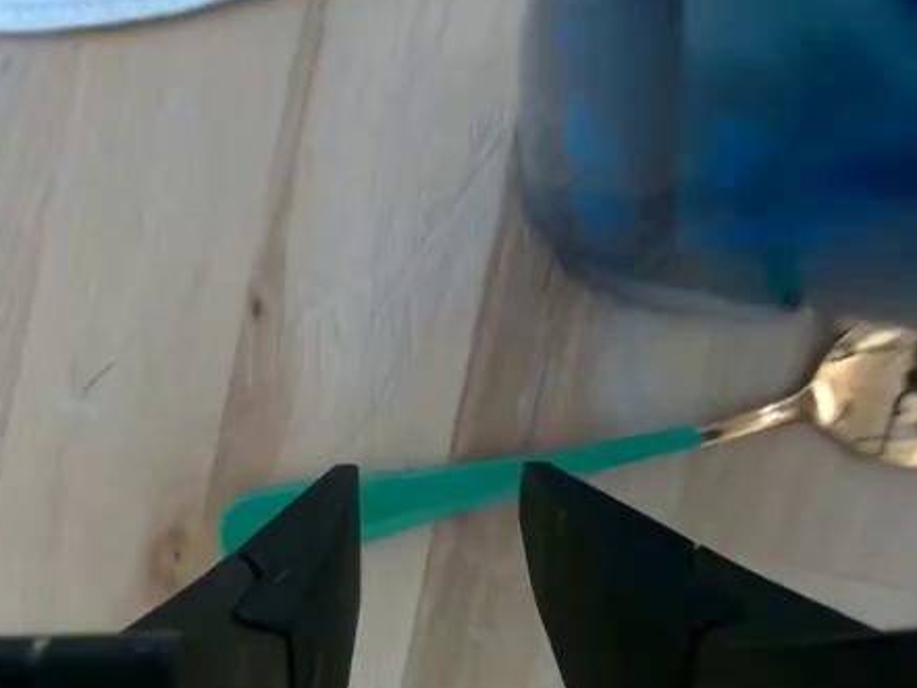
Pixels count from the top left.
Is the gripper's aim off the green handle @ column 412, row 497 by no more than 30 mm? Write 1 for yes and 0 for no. 1
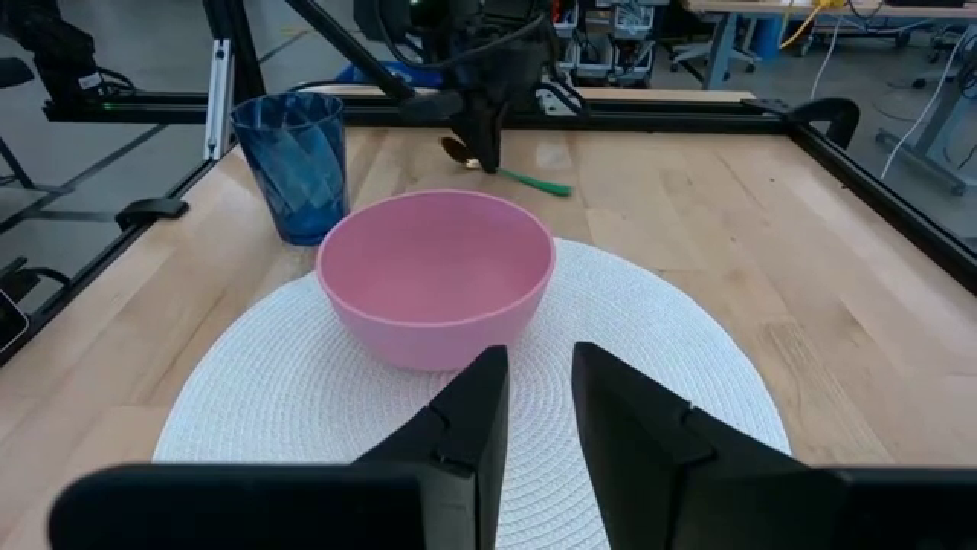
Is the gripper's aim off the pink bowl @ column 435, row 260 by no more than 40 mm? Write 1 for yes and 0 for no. 0
